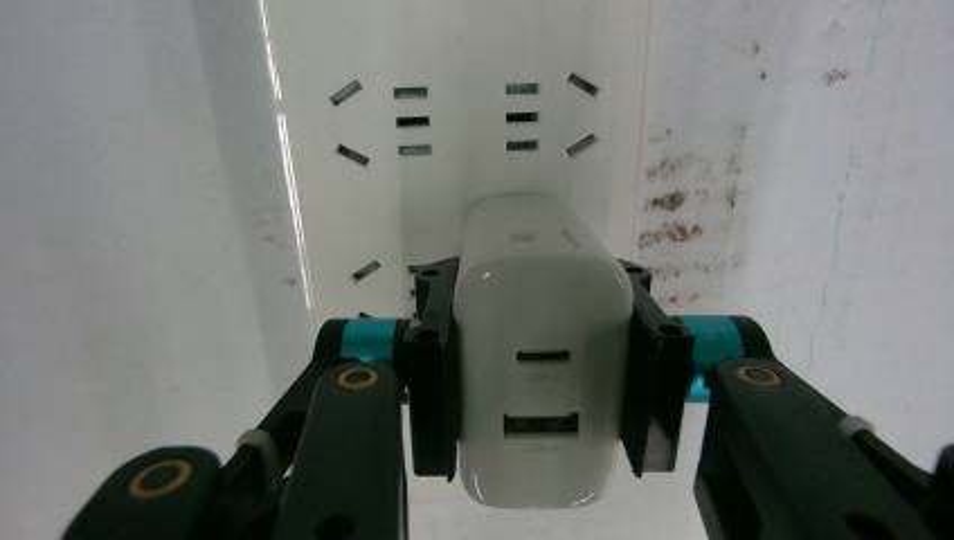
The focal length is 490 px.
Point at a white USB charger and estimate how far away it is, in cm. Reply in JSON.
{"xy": [543, 381], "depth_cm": 8.2}
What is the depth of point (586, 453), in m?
0.087
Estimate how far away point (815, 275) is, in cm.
16.8
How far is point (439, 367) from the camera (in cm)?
7.6
